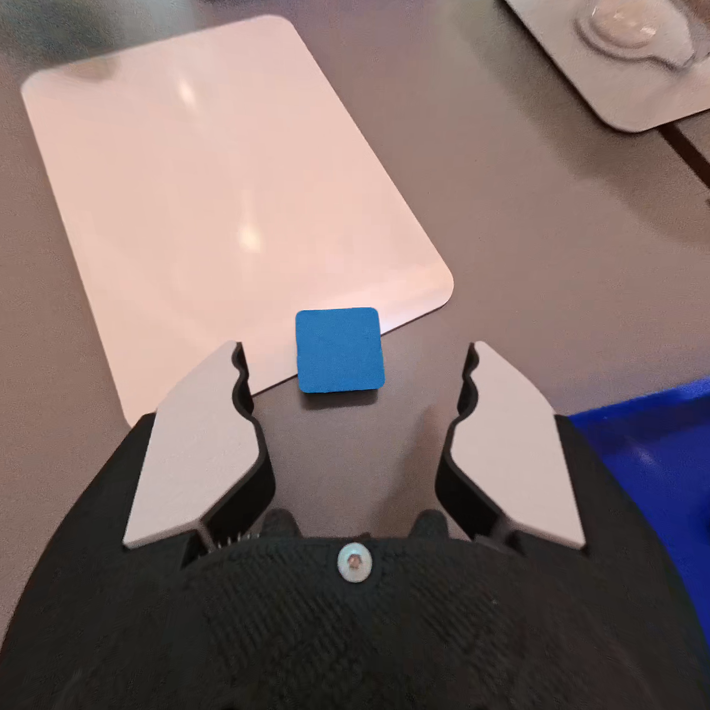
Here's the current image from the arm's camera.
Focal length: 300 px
Of the spot at pixel (453, 479) and the spot at pixel (12, 253), which lies nearer to the camera? Answer in a sentence.
Looking at the spot at pixel (453, 479) and the spot at pixel (12, 253), the camera sits closer to the spot at pixel (453, 479).
Which is nearer to the camera, would you say: the spot at pixel (464, 577) or the spot at pixel (550, 433)? Answer in a sentence.
In this photo, of the spot at pixel (464, 577) and the spot at pixel (550, 433), the one closer to the camera is the spot at pixel (464, 577).
Quick one: depth of the spot at pixel (480, 313)? Round it. Answer in a sentence.
The depth of the spot at pixel (480, 313) is 21cm.
